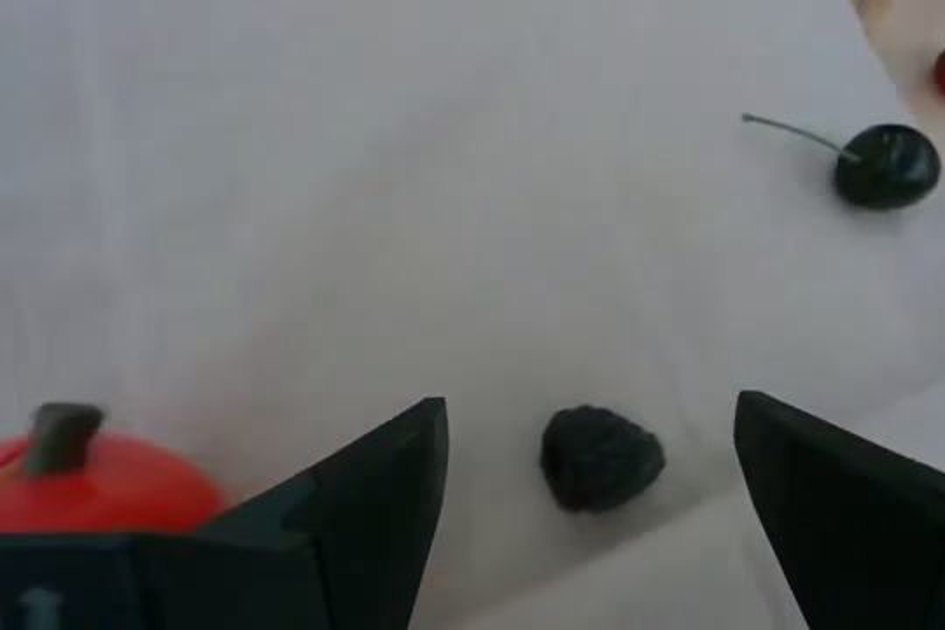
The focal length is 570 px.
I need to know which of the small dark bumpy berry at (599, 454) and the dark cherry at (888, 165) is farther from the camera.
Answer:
dark cherry
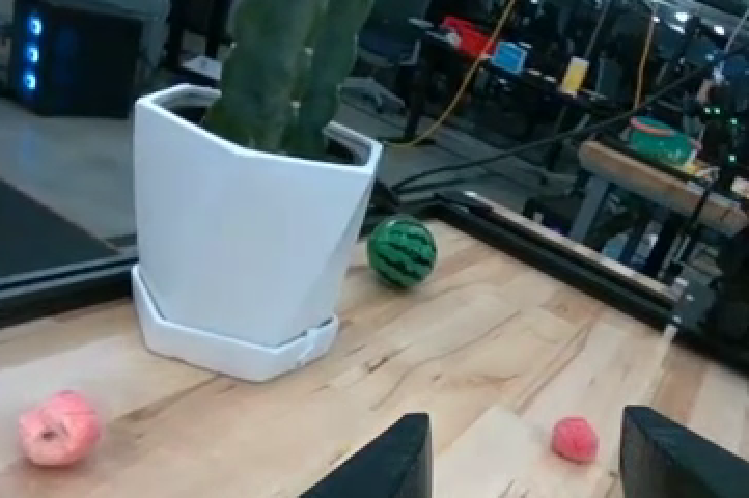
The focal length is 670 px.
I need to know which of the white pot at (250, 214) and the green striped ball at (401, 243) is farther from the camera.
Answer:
green striped ball
